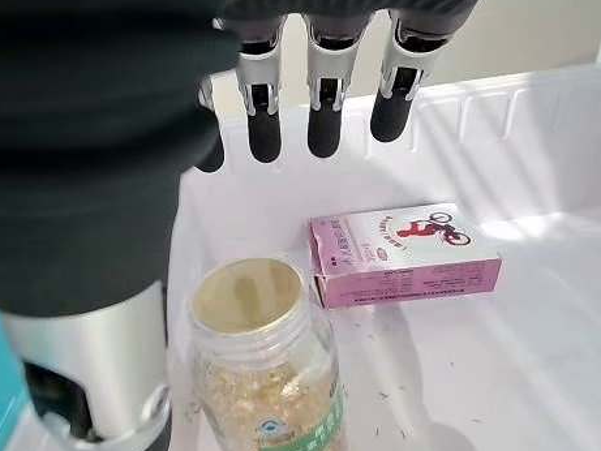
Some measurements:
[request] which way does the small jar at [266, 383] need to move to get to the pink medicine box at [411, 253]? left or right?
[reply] Right.
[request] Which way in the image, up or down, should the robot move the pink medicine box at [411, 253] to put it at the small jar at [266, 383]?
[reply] Down.
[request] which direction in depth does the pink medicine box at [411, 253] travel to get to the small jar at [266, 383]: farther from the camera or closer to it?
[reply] Closer.
